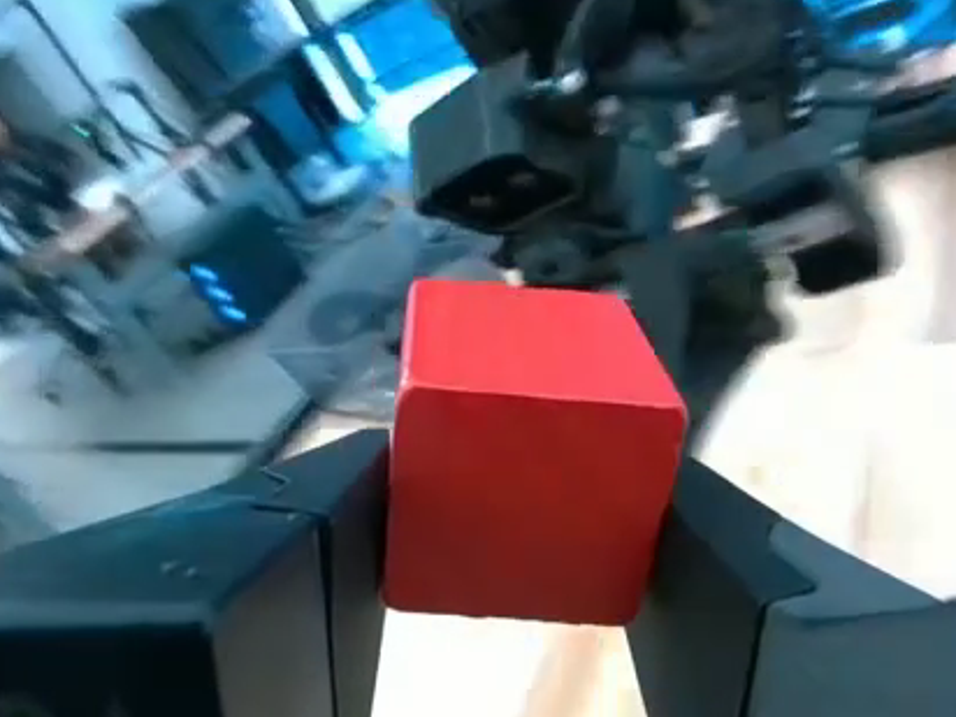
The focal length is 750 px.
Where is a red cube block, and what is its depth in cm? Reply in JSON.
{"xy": [530, 455], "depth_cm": 8.0}
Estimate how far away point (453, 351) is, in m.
0.088
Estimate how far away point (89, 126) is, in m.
4.095
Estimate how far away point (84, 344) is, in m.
3.950
